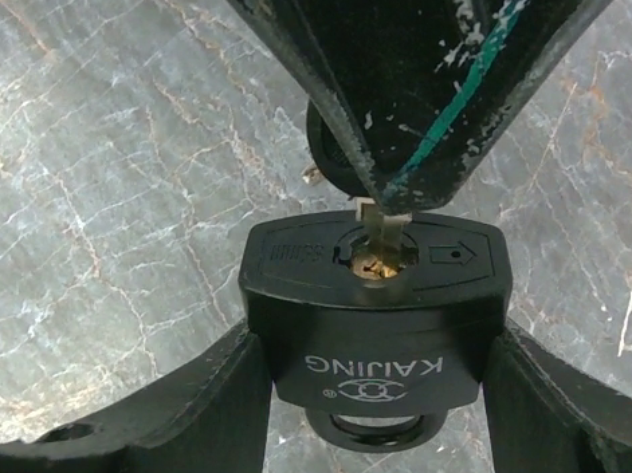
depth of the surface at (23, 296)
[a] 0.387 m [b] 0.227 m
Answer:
[b] 0.227 m
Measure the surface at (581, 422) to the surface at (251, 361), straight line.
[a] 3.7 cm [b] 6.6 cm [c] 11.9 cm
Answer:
[b] 6.6 cm
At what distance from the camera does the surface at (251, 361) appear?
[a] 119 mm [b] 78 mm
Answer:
[a] 119 mm
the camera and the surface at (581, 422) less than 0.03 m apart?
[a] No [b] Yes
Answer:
[a] No
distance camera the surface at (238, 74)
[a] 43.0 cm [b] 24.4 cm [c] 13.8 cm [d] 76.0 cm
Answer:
[b] 24.4 cm
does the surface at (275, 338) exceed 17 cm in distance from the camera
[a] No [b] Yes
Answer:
[a] No
